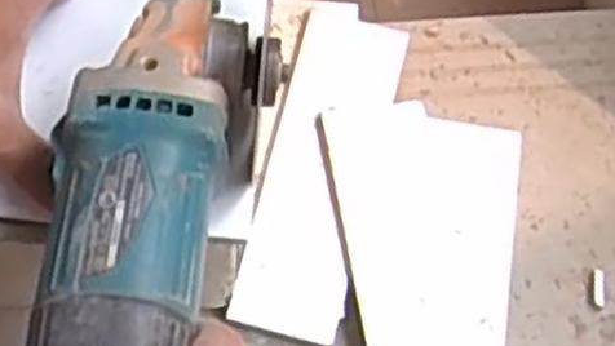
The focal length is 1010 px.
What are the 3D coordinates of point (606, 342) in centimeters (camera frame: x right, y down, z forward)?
(15.8, 9.0, 54.2)

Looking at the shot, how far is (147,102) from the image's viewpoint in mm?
388

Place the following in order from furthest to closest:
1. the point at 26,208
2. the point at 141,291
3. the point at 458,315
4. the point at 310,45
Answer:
the point at 310,45 → the point at 458,315 → the point at 26,208 → the point at 141,291

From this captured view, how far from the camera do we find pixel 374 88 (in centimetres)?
58.7

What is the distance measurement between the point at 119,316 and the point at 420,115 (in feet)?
0.924

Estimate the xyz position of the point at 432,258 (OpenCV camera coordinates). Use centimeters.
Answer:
(6.7, 4.6, 54.8)

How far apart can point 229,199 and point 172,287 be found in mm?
93

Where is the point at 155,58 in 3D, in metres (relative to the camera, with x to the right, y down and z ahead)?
(-0.060, -0.045, 0.401)

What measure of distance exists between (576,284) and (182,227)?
26.6 cm

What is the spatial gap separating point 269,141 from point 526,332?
174 millimetres

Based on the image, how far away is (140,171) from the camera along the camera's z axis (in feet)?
1.234

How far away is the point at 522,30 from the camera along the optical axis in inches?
24.65

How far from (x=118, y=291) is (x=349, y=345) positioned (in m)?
0.206

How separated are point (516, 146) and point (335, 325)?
0.503 feet

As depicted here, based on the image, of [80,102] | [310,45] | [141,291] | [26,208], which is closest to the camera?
[141,291]

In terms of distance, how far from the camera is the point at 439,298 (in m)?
0.537

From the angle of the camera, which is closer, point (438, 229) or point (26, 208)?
point (26, 208)

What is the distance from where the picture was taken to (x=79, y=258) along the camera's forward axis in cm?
36.2

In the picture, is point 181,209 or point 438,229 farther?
point 438,229

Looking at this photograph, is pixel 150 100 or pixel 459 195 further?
pixel 459 195

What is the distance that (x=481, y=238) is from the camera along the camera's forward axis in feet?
1.842

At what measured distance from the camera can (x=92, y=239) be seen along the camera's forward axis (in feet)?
1.193

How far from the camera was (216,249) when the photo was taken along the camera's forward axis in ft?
1.513
